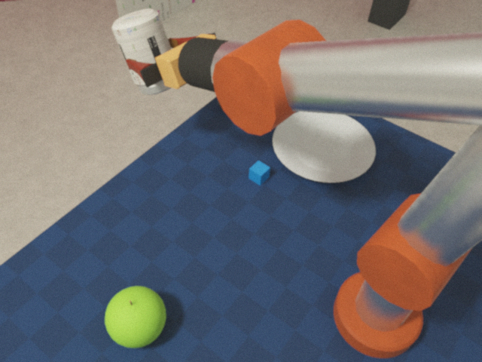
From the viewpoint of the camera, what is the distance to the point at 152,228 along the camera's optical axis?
2.469ft

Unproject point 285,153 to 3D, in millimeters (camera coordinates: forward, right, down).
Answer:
(856, 86, -53)

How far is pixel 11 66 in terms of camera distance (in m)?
2.432

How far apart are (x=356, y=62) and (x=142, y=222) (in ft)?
1.612

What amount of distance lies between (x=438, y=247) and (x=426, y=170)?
450mm

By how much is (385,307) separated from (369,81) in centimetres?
31.4

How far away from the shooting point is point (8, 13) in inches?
109.52

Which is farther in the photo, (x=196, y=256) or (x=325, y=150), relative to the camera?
(x=325, y=150)

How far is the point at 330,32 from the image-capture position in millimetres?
2735

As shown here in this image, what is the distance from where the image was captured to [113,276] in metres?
0.694

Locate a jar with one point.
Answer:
[142, 43]

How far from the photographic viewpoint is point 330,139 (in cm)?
89.7

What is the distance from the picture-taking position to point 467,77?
1.060 feet

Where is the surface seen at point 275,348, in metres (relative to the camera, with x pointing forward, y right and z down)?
(0.628, 0.048, 0.236)

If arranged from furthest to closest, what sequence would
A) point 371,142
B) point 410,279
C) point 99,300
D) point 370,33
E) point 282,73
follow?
point 370,33 > point 371,142 > point 99,300 > point 410,279 > point 282,73

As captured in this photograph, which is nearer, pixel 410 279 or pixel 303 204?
pixel 410 279

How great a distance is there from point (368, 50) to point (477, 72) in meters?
0.095

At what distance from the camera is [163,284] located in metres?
0.687
